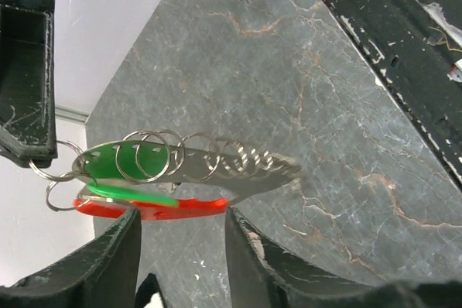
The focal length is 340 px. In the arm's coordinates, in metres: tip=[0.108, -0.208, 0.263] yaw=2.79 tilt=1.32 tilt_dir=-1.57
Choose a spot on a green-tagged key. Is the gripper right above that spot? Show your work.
Green-tagged key: pixel (116, 159)
Going straight down, the gripper lands at: (414, 236)
Gap right in the image ≈ -0.010 m
Gap up in the image ≈ 0.024 m
Image right, in the arm's axes = (cos(yaw), sin(yaw)) = (cos(2.79), sin(2.79)) = (-0.939, 0.344)
Image up, in the arm's axes = (-sin(yaw), cos(yaw)) = (-0.344, -0.939)
Move = gap right × image right + gap up × image up = -0.010 × (-0.939, 0.344) + 0.024 × (-0.344, -0.939) = (0.001, -0.026) m
Goal = tip + move = (0.108, -0.208) + (0.001, -0.026) = (0.109, -0.234) m
Distance to move = √(0.001² + (-0.026)²) = 0.026 m
Lined up (within 0.02 m)? 0.026 ≥ 0.02, so no
